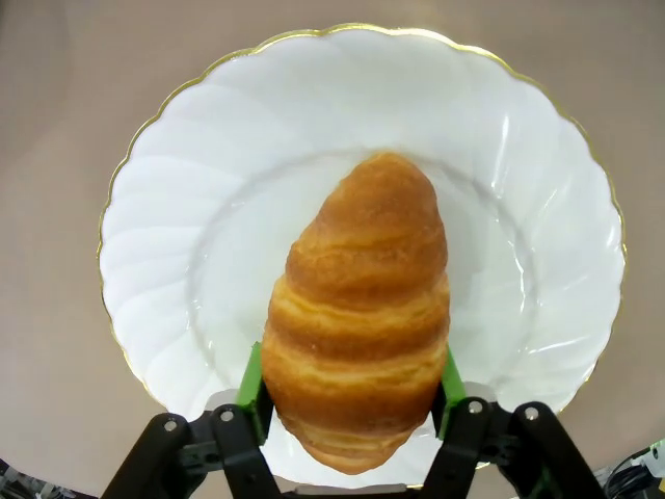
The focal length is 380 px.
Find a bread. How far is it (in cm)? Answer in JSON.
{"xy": [358, 301], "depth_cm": 10.1}
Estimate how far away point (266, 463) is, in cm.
8.5
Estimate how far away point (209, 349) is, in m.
0.157
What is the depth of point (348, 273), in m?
0.102
